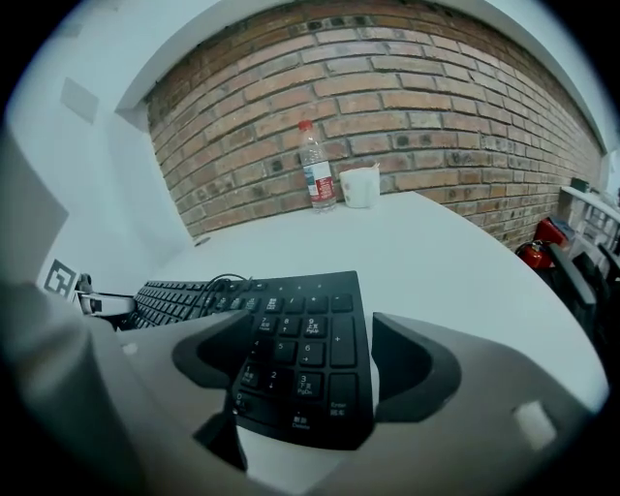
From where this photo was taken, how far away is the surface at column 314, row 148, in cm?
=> 29.5cm.
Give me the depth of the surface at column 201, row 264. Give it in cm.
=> 30.4cm.
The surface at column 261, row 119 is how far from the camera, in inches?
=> 13.0in.
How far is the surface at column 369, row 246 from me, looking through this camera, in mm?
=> 211mm.
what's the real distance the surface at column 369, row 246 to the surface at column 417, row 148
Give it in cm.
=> 36.6cm.
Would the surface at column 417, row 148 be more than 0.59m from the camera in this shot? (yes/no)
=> No.
